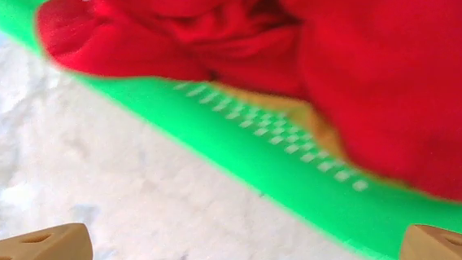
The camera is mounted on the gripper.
Question for the scene: gripper goes 9.9 centimetres ahead in its facing direction — is the red fabric seen at (377, 27) still beyond it? Reply YES or NO.

NO

Where does the red fabric seen at (377, 27) lie vertically with respect to the gripper's line of approach, according to the wrist camera? Write numbers in words.

up five centimetres

In this image, how far are the gripper's fingertips from the green plastic basket seen at (368, 214)? Write numbers in words.

five centimetres

what sideways move puts the gripper in line with the red fabric seen at (377, 27)? Write numbers in words.

right five centimetres

